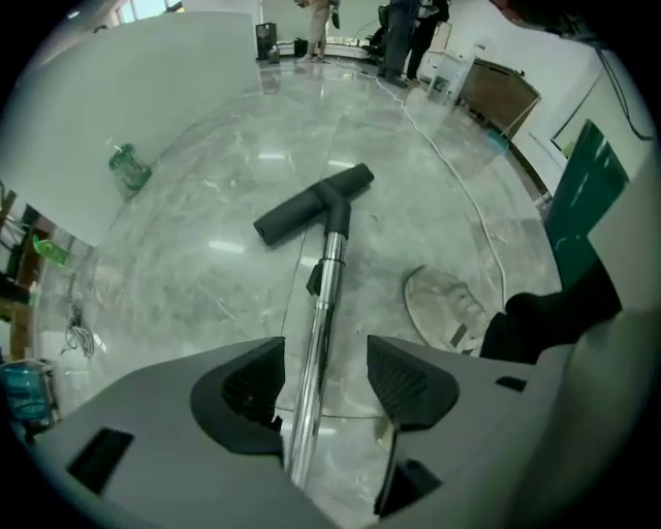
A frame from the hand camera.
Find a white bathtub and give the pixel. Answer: I don't see a white bathtub.
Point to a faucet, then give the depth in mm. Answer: I can't find the faucet in this picture.
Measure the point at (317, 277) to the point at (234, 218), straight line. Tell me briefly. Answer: roughly 215 mm
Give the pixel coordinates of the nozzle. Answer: (310, 205)
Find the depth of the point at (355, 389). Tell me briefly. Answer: Somewhere near 191 mm.
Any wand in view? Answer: yes
